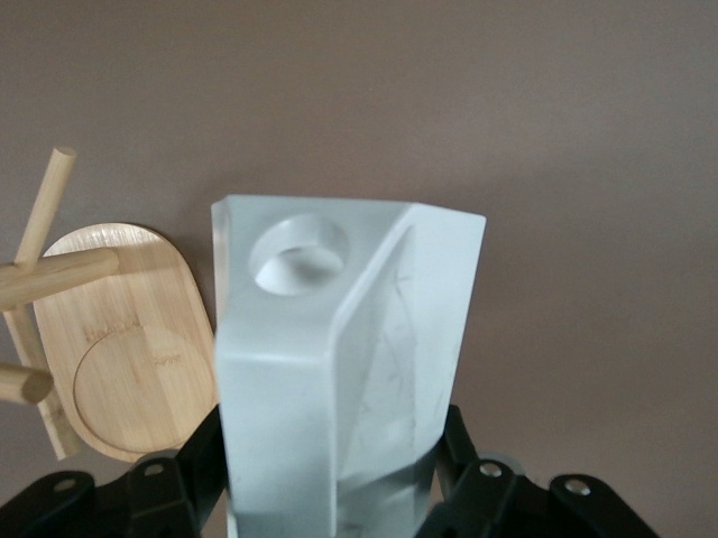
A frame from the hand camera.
farther target (the spot at pixel (71,489), the spot at pixel (184,179)): the spot at pixel (184,179)
farther item, the spot at pixel (261,441) vs the spot at pixel (521,388): the spot at pixel (521,388)
distance camera to the spot at pixel (347,498): 5.0 inches
range to the spot at pixel (215,191): 15.2 inches
depth at the spot at pixel (457,37): 16.0 inches
